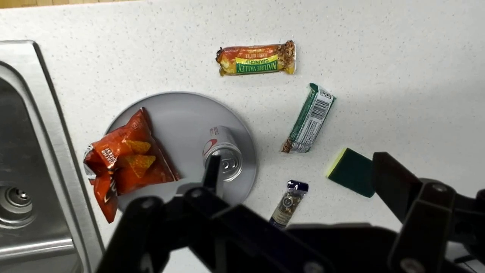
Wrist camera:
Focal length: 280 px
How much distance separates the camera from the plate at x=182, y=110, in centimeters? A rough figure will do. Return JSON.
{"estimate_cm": 46}
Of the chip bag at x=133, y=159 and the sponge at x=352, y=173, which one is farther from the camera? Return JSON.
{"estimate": "sponge"}
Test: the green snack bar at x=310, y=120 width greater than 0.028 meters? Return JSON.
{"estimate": true}
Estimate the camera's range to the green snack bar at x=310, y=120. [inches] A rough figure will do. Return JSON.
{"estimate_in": 19}
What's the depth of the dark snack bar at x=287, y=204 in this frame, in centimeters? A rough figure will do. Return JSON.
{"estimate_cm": 55}
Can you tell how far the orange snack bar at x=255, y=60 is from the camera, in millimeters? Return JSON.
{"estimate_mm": 438}
